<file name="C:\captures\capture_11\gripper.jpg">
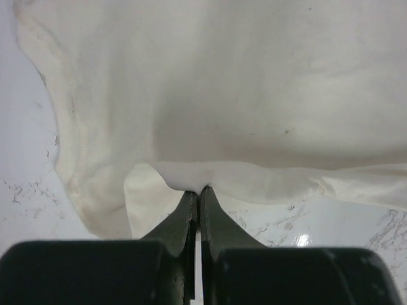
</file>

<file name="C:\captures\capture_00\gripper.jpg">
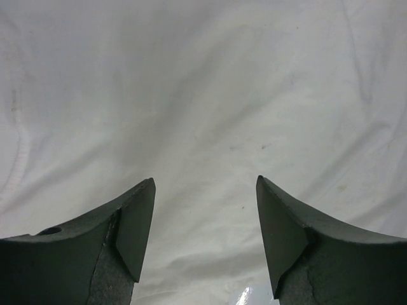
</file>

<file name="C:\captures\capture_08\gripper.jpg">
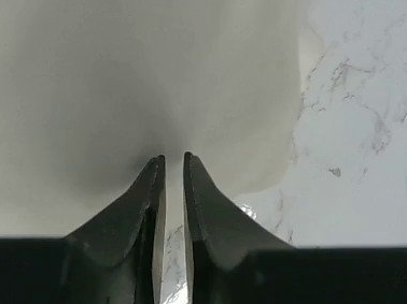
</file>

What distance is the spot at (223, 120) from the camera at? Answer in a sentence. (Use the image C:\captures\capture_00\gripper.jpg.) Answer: The depth at the spot at (223, 120) is 24.9 cm.
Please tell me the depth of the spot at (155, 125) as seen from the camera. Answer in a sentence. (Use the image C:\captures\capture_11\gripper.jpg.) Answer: The depth at the spot at (155, 125) is 29.1 cm.
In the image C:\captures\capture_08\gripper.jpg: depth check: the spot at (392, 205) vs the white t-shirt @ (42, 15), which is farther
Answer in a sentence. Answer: Of the pair the spot at (392, 205) and the white t-shirt @ (42, 15), the one farther out is the spot at (392, 205).
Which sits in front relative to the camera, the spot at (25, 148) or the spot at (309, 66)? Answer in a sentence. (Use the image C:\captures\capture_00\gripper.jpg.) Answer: Comparing how far the spot at (25, 148) and the spot at (309, 66) are from the camera, the nearer is the spot at (25, 148).
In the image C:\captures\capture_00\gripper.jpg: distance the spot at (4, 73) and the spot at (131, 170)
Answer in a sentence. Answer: The straight-line distance between the spot at (4, 73) and the spot at (131, 170) is 11.9 cm.
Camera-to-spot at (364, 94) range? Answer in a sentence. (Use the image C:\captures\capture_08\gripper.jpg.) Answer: The range from the camera to the spot at (364, 94) is 30.0 cm.
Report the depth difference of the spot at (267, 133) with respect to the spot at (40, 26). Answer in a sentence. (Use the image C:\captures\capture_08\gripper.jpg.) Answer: The spot at (267, 133) is farther from the camera than the spot at (40, 26) by 8.5 cm.
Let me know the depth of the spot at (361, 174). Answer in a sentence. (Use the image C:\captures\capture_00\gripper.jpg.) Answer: From the look of it, the spot at (361, 174) is 35.4 cm from the camera.
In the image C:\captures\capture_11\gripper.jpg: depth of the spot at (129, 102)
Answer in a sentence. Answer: Measured from the camera, the spot at (129, 102) is 27.6 cm away.
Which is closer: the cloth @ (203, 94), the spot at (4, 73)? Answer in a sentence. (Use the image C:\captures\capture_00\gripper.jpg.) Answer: Weighing the cloth @ (203, 94) against the spot at (4, 73) for camera distance, the nearer is the spot at (4, 73).
